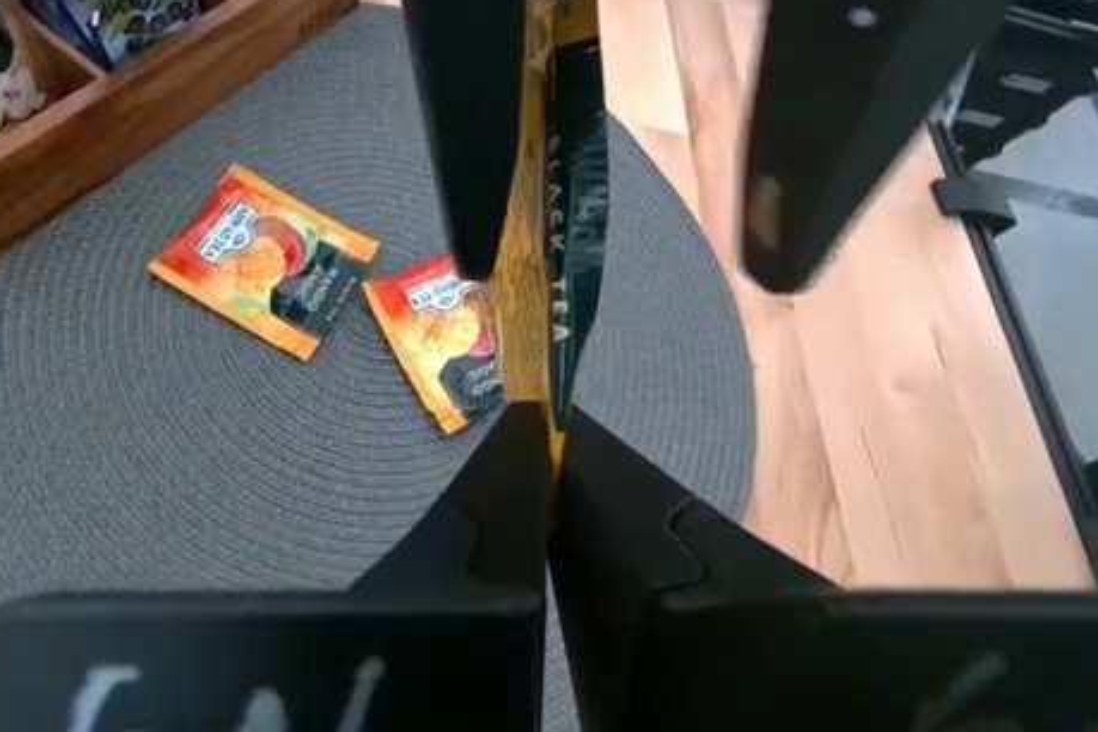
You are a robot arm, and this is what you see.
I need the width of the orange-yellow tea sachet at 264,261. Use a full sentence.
The width of the orange-yellow tea sachet at 264,261 is 0.072 m.
